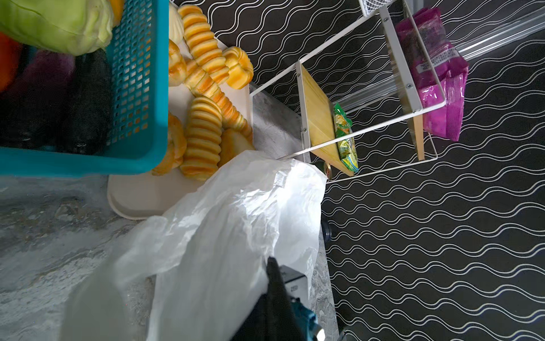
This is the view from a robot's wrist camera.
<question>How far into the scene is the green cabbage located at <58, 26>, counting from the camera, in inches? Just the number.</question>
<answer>6.4</answer>
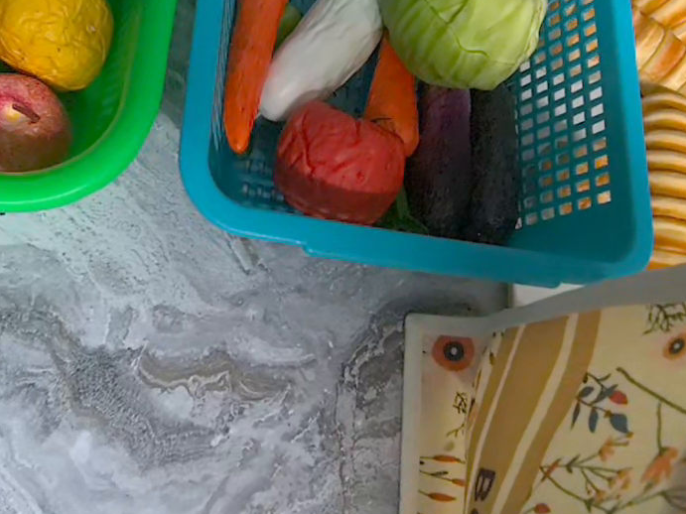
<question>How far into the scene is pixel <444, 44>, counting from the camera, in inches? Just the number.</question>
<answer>15.0</answer>
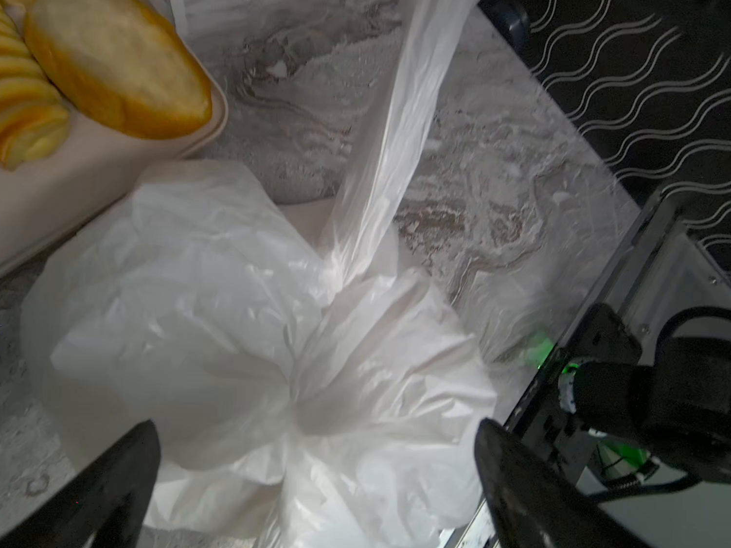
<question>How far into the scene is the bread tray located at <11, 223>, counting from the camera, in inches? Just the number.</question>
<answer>8.1</answer>
